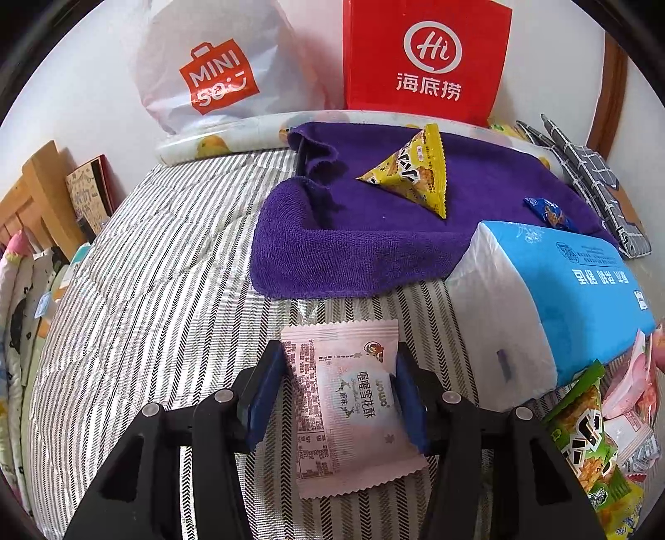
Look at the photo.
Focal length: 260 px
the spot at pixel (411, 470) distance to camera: 85 mm
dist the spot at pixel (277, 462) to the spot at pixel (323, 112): 324 mm
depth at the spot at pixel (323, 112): 254 mm
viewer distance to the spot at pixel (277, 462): 88 mm
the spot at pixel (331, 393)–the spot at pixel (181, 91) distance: 376 mm
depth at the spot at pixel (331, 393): 101 mm
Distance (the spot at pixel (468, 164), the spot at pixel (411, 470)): 324 mm
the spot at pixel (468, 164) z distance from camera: 269 mm
